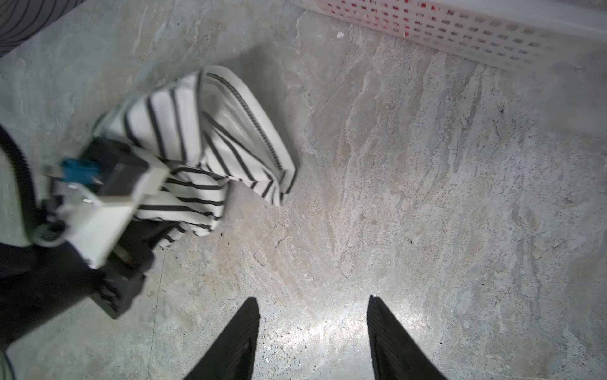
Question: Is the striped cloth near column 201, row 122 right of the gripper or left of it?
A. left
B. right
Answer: A

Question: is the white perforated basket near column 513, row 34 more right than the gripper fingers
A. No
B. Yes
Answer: B

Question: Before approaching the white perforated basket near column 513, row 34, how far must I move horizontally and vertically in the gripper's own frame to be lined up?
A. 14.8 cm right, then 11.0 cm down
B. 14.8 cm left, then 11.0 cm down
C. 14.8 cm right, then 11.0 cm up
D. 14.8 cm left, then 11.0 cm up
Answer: C

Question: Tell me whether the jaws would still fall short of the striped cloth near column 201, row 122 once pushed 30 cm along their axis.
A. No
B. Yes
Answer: A

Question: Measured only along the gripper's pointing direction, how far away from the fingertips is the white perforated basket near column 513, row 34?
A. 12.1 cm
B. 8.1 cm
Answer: A

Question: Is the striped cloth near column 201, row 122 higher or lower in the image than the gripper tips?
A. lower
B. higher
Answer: B

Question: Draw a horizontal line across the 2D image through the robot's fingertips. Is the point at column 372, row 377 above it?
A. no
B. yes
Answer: A

